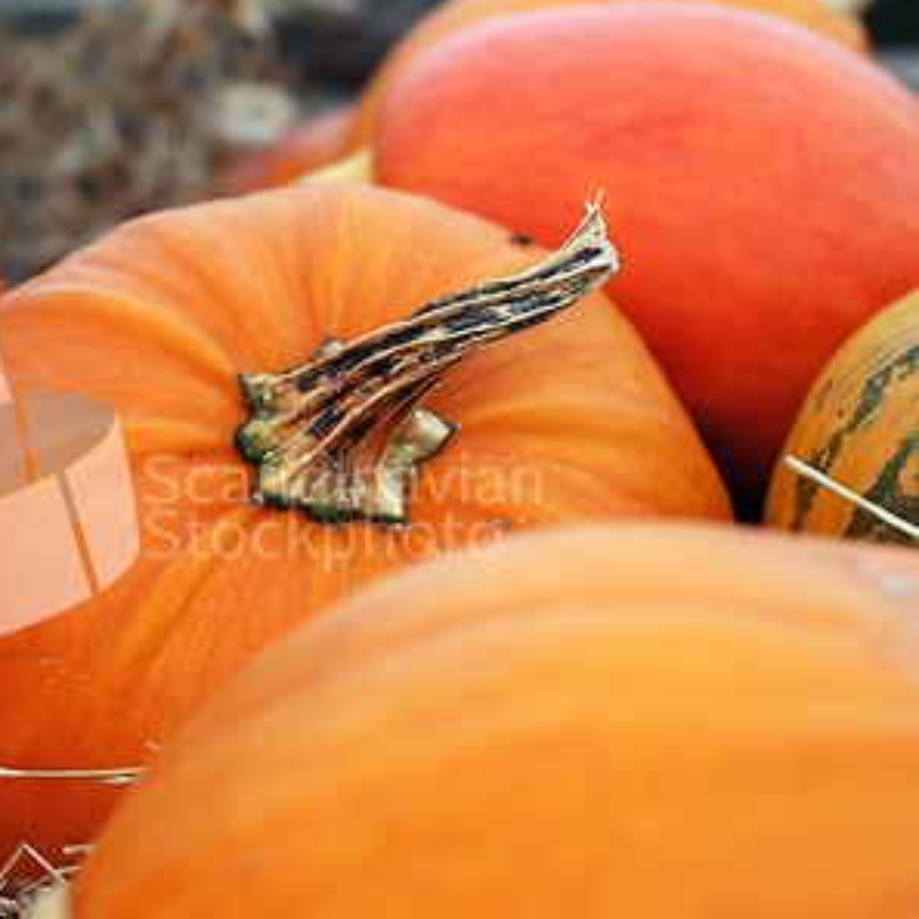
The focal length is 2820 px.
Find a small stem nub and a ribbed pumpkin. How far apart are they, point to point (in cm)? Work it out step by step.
Small stem nub: pixel (382, 385), depth ≈ 76.0 cm
Ribbed pumpkin: pixel (199, 481), depth ≈ 78.8 cm
Offset in the image plane ≈ 5.5 cm
Depth offset = 78.8 - 76.0 = 2.8 cm
Straight-line distance = sqrt(offset in the image plane^2 + depth offset^2) = sqrt(5.5^2 + 2.8^2) = 6.2 cm
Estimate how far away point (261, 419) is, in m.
0.795
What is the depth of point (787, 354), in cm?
89.5
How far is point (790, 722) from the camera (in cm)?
57.4
